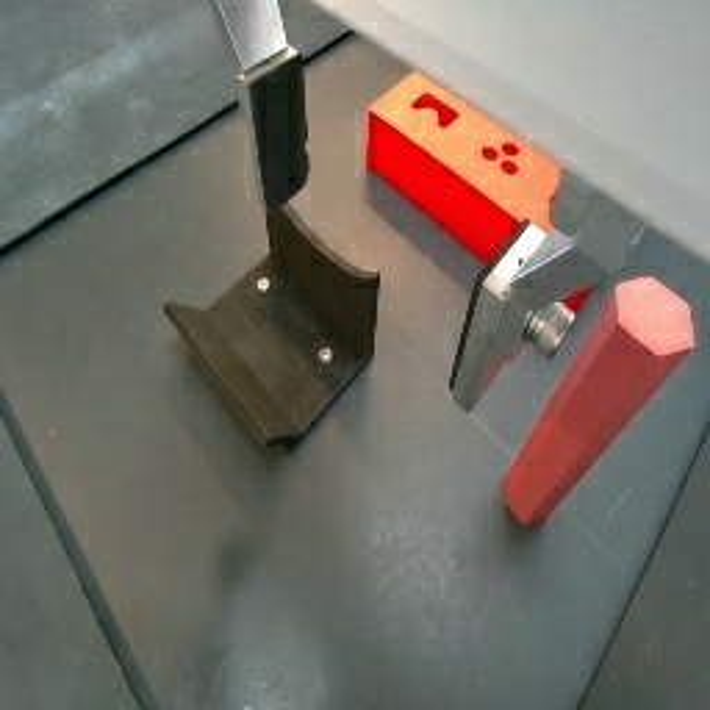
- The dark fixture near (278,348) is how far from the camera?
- 341mm.
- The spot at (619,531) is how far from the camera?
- 290mm.
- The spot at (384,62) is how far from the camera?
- 536mm.
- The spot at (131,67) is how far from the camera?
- 524mm.
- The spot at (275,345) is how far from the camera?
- 342mm.
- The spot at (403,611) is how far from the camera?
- 267mm.
